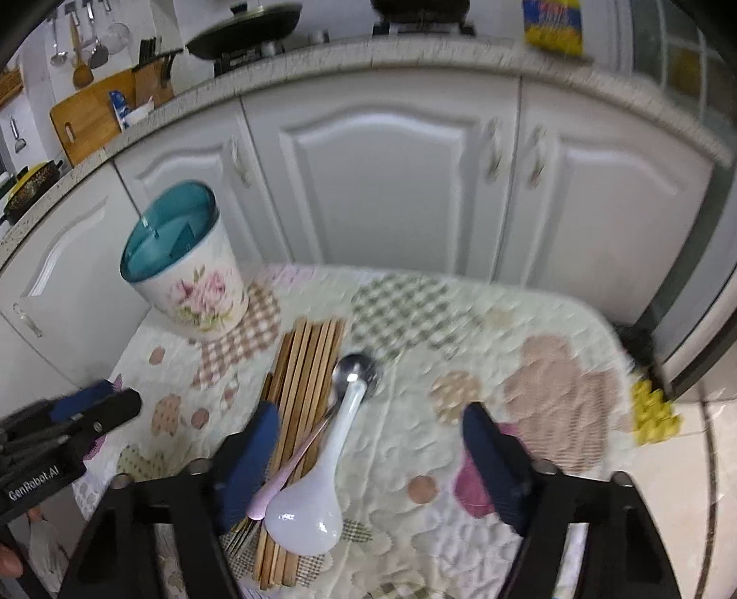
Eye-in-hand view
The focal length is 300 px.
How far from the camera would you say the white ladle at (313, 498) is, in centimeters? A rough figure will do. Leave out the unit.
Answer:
17
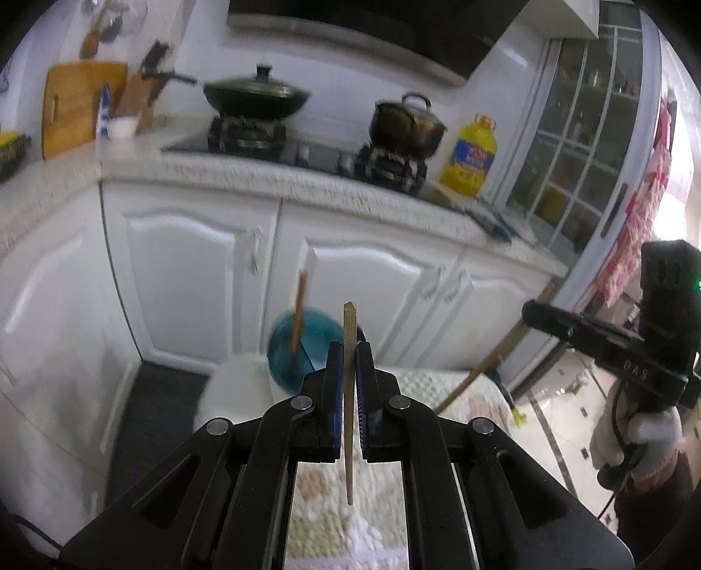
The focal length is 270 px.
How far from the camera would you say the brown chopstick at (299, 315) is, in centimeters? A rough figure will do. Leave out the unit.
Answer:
35
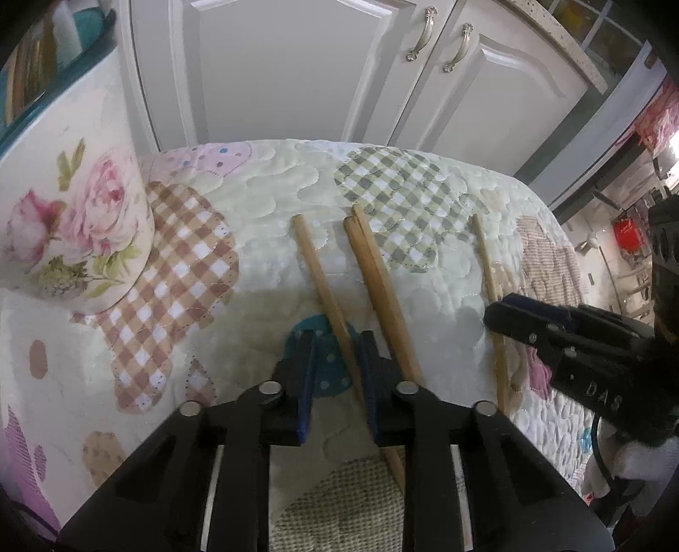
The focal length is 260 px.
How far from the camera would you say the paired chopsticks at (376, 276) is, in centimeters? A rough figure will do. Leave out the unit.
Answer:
14
